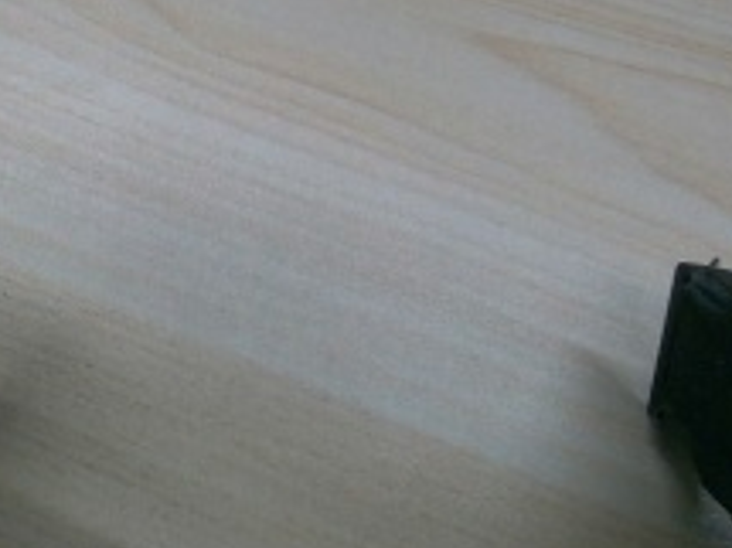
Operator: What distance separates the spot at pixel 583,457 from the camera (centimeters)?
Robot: Depth: 10.6 cm.
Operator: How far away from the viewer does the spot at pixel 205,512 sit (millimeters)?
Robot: Estimated at 95 mm.
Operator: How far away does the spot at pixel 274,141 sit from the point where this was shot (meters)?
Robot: The depth is 0.120 m.
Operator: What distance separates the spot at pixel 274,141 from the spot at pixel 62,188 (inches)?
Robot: Best guess: 1.4 in.
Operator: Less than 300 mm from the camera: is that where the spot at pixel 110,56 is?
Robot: yes
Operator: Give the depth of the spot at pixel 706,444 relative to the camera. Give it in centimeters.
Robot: Depth: 8.8 cm.
